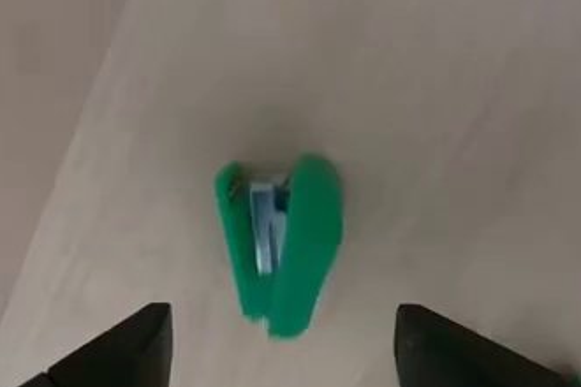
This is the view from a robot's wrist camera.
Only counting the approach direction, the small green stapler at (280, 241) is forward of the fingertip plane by 2.9 cm.
